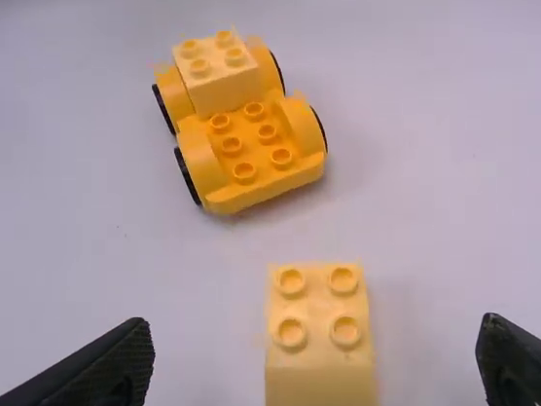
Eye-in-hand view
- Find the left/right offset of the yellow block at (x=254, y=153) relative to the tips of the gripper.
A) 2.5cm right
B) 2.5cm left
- B)
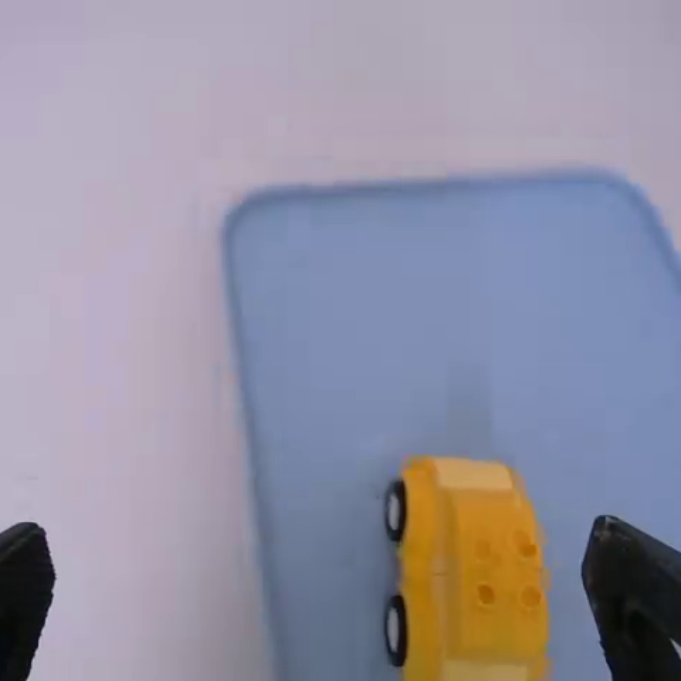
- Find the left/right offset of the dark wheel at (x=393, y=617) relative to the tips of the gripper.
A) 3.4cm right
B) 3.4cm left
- A)
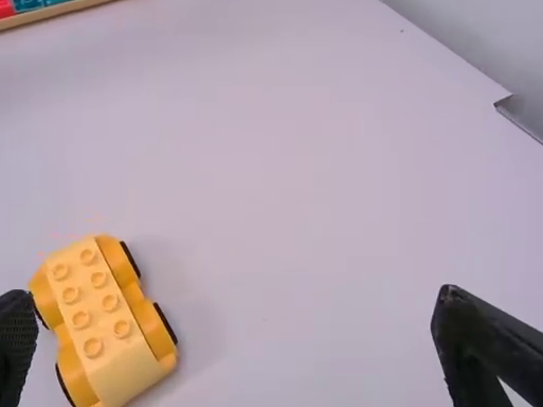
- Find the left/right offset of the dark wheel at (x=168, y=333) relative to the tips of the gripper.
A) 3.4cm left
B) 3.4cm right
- A)
